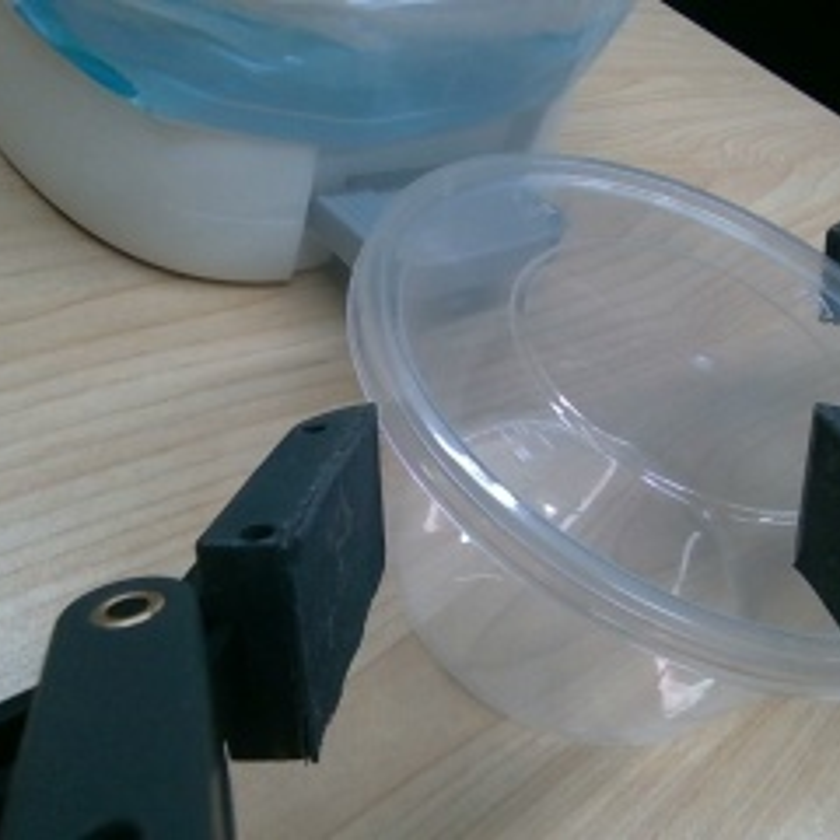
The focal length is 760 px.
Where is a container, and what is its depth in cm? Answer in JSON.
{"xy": [607, 337], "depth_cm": 18.1}
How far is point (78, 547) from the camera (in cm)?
13.9
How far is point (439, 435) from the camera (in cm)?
9.6
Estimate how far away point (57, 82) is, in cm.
16.5
